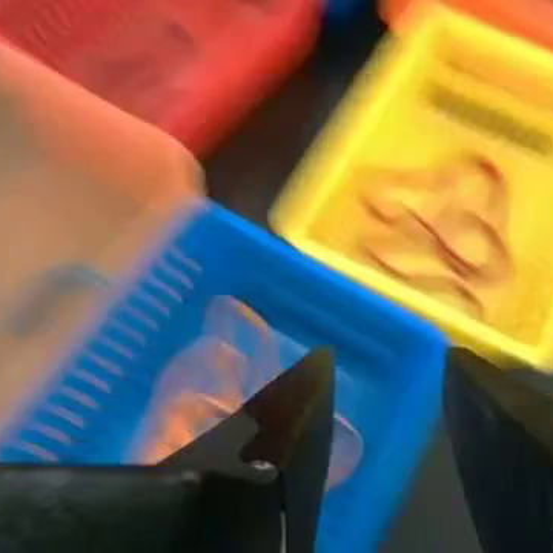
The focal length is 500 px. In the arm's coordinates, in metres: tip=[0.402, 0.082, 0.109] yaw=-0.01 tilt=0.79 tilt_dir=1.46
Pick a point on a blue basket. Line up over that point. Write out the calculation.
Blue basket: pixel (221, 354)
Where the gripper would land: (331, 438)
Offset right in the image ≈ -0.049 m
Offset up in the image ≈ 0.034 m
Image right, in the arm's axes = (cos(yaw), sin(yaw)) = (cos(-0.01), sin(-0.01)) = (1.000, -0.010)
Image up, in the arm's axes = (-sin(yaw), cos(yaw)) = (0.010, 1.000)
Move = offset right × image right + offset up × image up = -0.049 × (1.000, -0.010) + 0.034 × (0.010, 1.000) = (-0.049, 0.034) m
Target = tip + move = (0.402, 0.082) + (-0.049, 0.034) = (0.353, 0.116) m
Length of the move = √((-0.049)² + 0.034²) = 0.060 m
Already lined up (within 0.02 m)? 0.060 ≥ 0.02, so no
